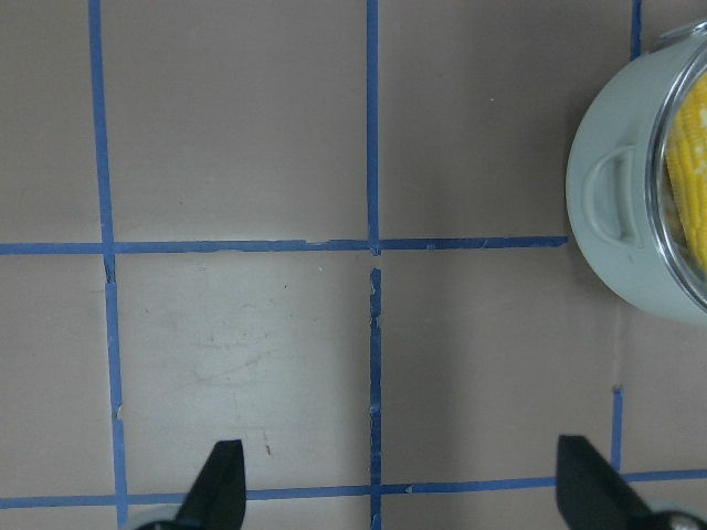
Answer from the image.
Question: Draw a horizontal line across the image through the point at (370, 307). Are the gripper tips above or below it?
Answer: below

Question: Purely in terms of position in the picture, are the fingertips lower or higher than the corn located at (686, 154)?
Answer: lower

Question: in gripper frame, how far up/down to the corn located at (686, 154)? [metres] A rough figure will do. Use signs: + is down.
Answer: -0.12

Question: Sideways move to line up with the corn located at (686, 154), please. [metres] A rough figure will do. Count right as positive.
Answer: 0.24

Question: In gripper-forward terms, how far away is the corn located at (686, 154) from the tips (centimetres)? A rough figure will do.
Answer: 26

